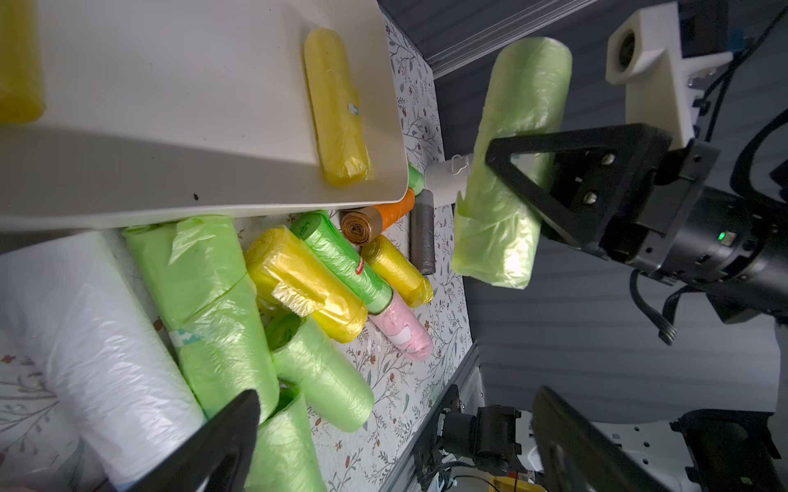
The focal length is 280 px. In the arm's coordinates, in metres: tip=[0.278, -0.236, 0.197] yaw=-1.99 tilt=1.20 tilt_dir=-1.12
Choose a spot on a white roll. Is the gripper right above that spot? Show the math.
White roll: pixel (72, 313)
Where the gripper would land: (186, 377)
Offset right in the picture ~ -0.058 m
Offset up in the picture ~ 0.031 m
Picture right, in the arm's axes = (cos(yaw), sin(yaw)) = (cos(-1.99), sin(-1.99)) = (-0.407, -0.913)
Picture up, in the arm's axes = (-sin(yaw), cos(yaw)) = (0.913, -0.407)
Move = offset right * picture right + offset up * picture up = -0.058 * (-0.407, -0.913) + 0.031 * (0.913, -0.407) = (0.052, 0.040) m
Target = tip + move = (0.278, -0.236) + (0.052, 0.040) = (0.330, -0.196) m
Length of the move = sqrt(0.052**2 + 0.040**2) = 0.066 m
Lined up (within 0.02 m)? 0.066 >= 0.02, so no
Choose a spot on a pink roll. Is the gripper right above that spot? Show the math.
Pink roll: pixel (395, 322)
Where the gripper would land: (186, 377)
Offset right in the picture ~ 0.224 m
Offset up in the picture ~ 0.043 m
Picture right, in the arm's axes = (cos(yaw), sin(yaw)) = (cos(-1.99), sin(-1.99)) = (-0.407, -0.913)
Picture up, in the arm's axes = (-sin(yaw), cos(yaw)) = (0.913, -0.407)
Move = offset right * picture right + offset up * picture up = 0.224 * (-0.407, -0.913) + 0.043 * (0.913, -0.407) = (-0.052, -0.222) m
Target = tip + move = (0.278, -0.236) + (-0.052, -0.222) = (0.226, -0.458) m
Length of the move = sqrt((-0.052)**2 + (-0.222)**2) = 0.228 m
Lined up (within 0.02 m)? 0.228 >= 0.02, so no
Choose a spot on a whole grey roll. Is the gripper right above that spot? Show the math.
Whole grey roll: pixel (422, 214)
Where the gripper would land: (186, 377)
Offset right in the picture ~ 0.327 m
Offset up in the picture ~ 0.226 m
Picture right, in the arm's axes = (cos(yaw), sin(yaw)) = (cos(-1.99), sin(-1.99)) = (-0.407, -0.913)
Picture up, in the arm's axes = (-sin(yaw), cos(yaw)) = (0.913, -0.407)
Move = offset right * picture right + offset up * picture up = 0.327 * (-0.407, -0.913) + 0.226 * (0.913, -0.407) = (0.073, -0.391) m
Target = tip + move = (0.278, -0.236) + (0.073, -0.391) = (0.351, -0.627) m
Length of the move = sqrt(0.073**2 + (-0.391)**2) = 0.398 m
Lined up (within 0.02 m)? 0.398 >= 0.02, so no
